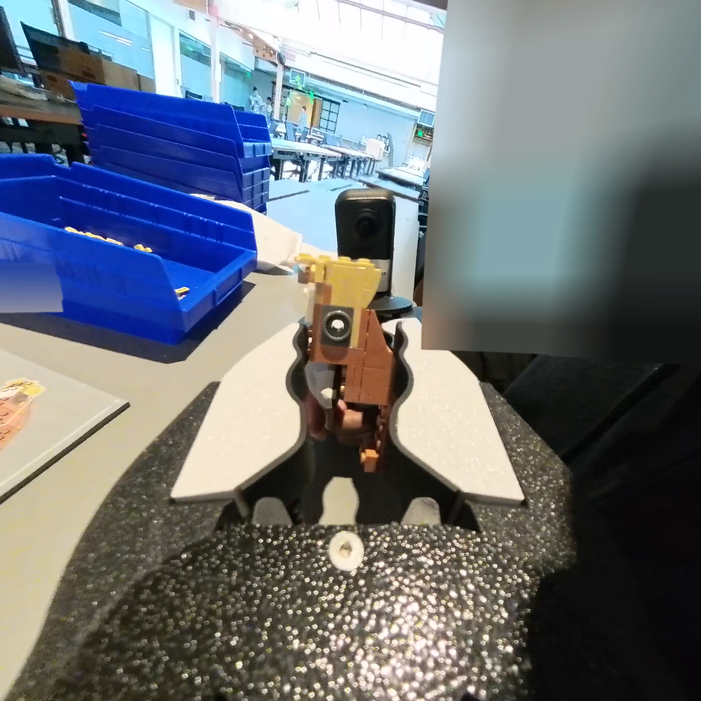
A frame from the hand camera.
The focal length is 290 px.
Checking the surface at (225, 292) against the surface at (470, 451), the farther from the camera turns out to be the surface at (225, 292).
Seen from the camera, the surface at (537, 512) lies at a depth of 5.8 centimeters.
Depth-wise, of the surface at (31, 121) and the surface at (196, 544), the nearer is the surface at (196, 544).
